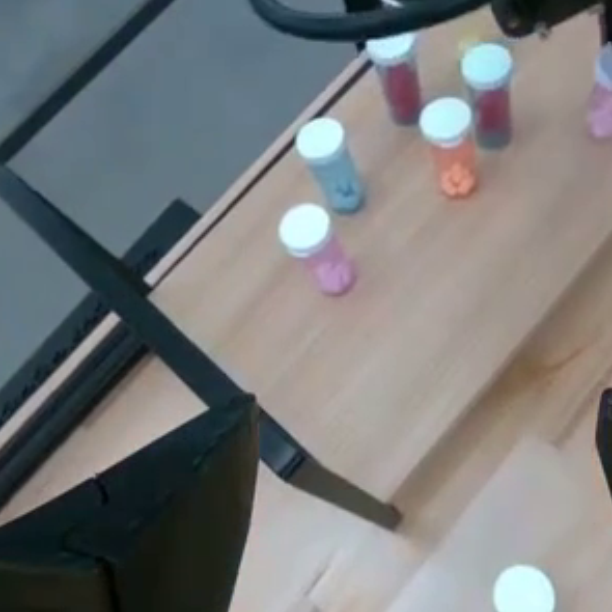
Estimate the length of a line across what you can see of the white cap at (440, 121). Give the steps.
Actual size ≈ 2.6 cm
Edges: (420, 121), (471, 121)
Size in pixels = 471 − 420 = 51 px
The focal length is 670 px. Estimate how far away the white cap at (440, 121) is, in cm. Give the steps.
Depth = focal length × actual size ÷ size in pixels = 670 × 2.6 ÷ 51 = 34.2 cm
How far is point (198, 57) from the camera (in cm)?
176.1
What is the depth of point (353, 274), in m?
0.390
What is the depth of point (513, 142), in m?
0.404
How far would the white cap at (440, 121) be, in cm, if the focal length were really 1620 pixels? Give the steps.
Depth = focal length × actual size ÷ size in pixels = 1620 × 2.6 ÷ 51 = 82.6 cm
